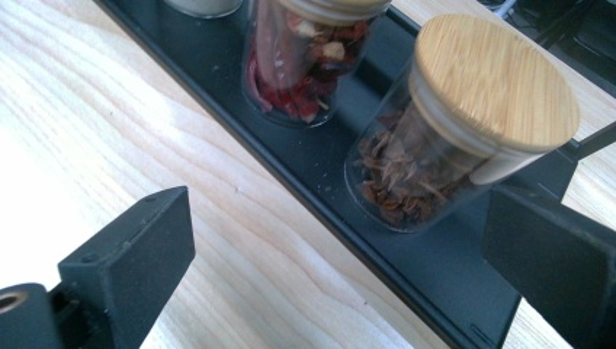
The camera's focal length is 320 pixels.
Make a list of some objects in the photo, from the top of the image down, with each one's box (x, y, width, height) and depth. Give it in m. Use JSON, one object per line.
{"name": "black tray", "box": [96, 0, 424, 348], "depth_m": 0.168}
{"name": "glass jar with wooden lid", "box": [244, 0, 147, 127], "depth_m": 0.148}
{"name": "glass jar with wooden lid", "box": [344, 15, 236, 218], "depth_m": 0.107}

